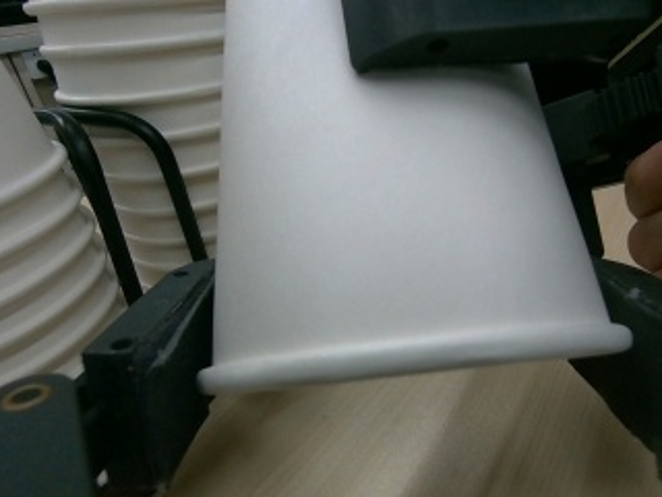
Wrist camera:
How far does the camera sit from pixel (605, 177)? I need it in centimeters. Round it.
~13 centimeters
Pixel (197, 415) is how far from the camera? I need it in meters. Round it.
~0.08 meters
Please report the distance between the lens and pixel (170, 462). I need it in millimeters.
~70 millimeters
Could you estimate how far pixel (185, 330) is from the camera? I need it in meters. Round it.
~0.07 meters
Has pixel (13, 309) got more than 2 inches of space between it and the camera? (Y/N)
Y
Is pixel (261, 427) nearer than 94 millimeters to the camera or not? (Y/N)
N
